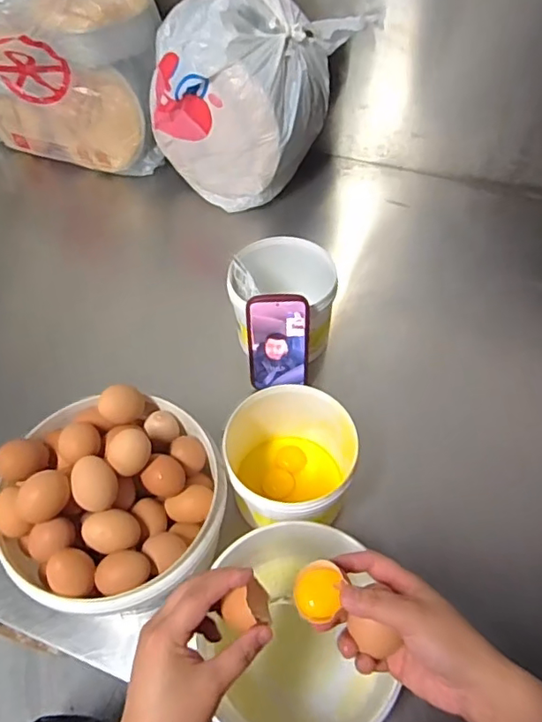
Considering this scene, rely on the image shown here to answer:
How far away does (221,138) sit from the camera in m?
0.929

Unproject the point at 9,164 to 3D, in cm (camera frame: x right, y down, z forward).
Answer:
(-58.9, -44.2, 122.3)

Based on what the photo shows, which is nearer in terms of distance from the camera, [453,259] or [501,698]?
[501,698]

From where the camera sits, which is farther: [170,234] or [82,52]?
[170,234]

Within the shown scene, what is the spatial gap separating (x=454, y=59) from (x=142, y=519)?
96.0 cm

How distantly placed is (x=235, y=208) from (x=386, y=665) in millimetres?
809

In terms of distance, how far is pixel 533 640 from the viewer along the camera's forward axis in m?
0.629

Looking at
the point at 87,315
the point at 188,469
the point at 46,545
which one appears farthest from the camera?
the point at 87,315

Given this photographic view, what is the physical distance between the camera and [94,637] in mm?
635

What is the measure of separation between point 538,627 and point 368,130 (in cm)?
91.1

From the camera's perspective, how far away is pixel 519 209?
1.034m

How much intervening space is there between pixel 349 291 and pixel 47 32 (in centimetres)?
65.5

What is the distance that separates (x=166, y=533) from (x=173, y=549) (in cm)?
2.1

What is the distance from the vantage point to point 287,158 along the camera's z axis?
3.168 feet

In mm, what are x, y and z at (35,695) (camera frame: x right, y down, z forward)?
(-557, 791, 1286)

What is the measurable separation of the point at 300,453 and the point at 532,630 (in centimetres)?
34.1

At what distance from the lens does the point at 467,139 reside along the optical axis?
1.053 m

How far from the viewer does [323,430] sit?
0.696m

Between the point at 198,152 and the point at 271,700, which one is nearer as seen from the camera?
the point at 271,700

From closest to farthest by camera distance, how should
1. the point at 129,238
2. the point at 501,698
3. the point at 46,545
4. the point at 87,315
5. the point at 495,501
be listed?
the point at 501,698 < the point at 46,545 < the point at 495,501 < the point at 87,315 < the point at 129,238

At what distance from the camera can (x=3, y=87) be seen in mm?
1008

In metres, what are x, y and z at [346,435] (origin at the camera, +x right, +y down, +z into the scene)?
(0.091, 0.090, 0.654)

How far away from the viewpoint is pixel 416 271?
949mm
